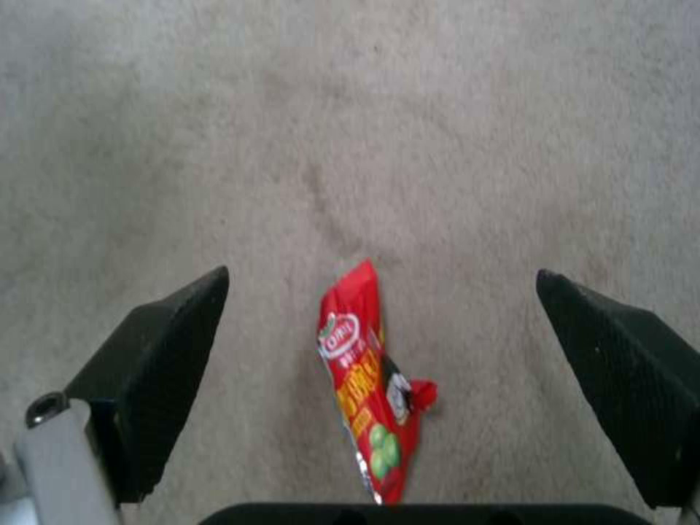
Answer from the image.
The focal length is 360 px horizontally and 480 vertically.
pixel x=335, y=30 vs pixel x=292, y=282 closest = Pixel x=292, y=282
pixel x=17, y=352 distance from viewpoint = 16.1 centimetres
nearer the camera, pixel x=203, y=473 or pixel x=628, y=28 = Pixel x=203, y=473
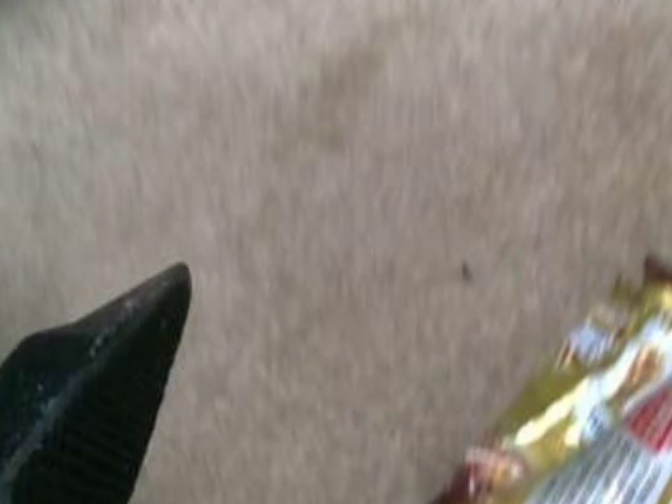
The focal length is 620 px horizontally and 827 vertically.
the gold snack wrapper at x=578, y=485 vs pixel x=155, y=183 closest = The gold snack wrapper at x=578, y=485
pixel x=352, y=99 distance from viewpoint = 26.2 centimetres
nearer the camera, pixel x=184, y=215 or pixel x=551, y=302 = Pixel x=551, y=302
